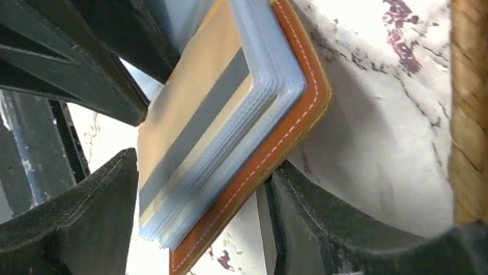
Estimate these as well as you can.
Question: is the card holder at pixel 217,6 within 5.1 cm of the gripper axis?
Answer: yes

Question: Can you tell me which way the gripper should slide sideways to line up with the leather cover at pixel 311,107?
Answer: right

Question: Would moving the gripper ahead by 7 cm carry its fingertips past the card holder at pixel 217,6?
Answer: yes

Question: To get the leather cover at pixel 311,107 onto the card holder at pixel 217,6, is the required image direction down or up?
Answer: up

